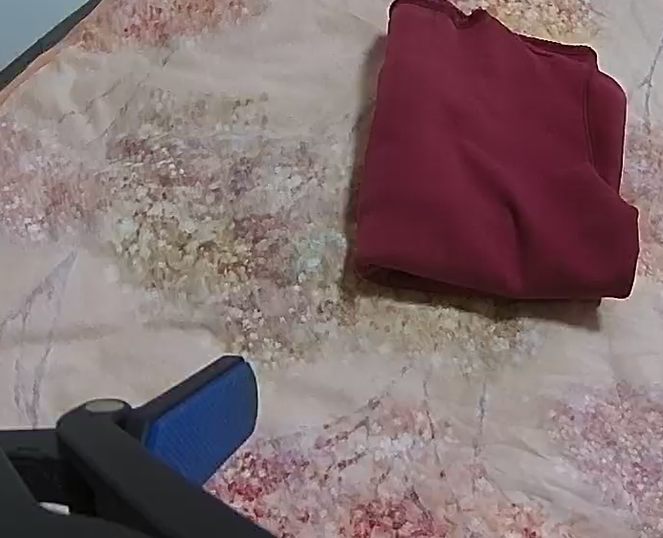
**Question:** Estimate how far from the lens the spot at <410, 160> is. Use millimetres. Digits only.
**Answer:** 488

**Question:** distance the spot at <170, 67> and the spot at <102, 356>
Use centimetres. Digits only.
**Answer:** 27

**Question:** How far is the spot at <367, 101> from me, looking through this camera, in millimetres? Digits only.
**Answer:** 574

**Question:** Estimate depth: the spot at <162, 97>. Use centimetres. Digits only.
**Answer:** 57

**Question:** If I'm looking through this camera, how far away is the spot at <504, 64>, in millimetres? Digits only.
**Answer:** 561

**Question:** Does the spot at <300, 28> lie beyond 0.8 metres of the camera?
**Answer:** no

